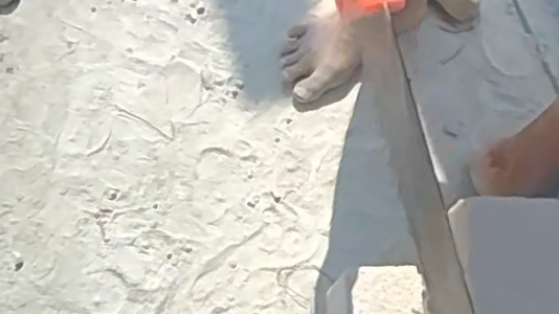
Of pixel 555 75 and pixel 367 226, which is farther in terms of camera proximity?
pixel 555 75

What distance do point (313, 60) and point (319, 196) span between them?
0.177m

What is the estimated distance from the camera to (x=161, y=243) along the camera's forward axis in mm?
794

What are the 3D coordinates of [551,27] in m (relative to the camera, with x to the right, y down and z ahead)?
(0.381, -0.181, 0.952)

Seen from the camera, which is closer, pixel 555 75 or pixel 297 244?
pixel 297 244

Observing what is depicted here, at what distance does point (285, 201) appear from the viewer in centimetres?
82.3

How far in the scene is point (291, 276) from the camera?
0.788 m

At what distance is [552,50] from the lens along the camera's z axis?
93.3cm

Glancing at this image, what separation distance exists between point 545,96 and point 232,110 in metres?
0.418

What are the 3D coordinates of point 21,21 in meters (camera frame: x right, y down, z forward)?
(-0.353, -0.185, 0.897)

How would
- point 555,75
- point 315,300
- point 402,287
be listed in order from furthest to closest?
point 555,75
point 315,300
point 402,287

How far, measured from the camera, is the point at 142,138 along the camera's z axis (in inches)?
32.86

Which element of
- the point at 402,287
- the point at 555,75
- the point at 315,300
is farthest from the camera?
the point at 555,75

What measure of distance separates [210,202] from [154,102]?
0.157 m

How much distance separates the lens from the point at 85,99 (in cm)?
85.2

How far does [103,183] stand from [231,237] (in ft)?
0.574

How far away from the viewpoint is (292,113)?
0.871 metres

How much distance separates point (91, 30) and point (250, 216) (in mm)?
342

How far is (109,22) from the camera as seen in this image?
35.78 inches

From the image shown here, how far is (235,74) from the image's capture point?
0.889m

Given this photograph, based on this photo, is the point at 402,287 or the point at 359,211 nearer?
the point at 402,287

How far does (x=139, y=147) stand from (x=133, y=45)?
0.154 meters

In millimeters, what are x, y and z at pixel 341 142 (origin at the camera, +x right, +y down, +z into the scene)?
(80, -18, 858)
